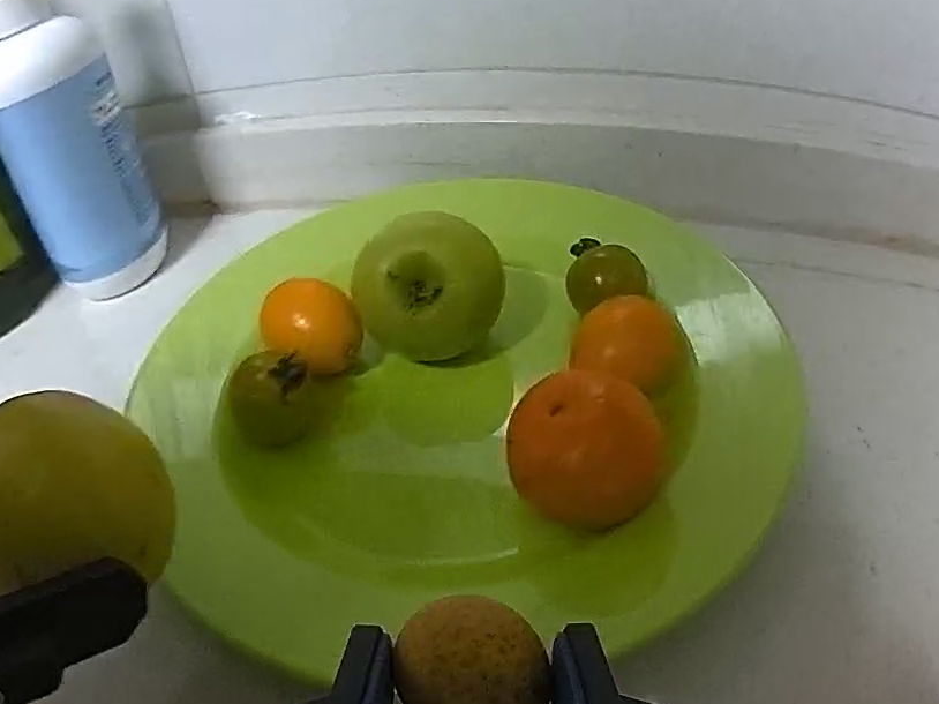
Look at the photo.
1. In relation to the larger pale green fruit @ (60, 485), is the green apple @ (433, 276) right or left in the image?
right
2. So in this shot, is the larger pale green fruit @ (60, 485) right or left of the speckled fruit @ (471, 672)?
left
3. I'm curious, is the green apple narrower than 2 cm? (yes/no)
no
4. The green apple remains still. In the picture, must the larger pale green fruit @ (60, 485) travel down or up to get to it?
up
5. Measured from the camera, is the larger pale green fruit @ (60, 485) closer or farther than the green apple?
closer
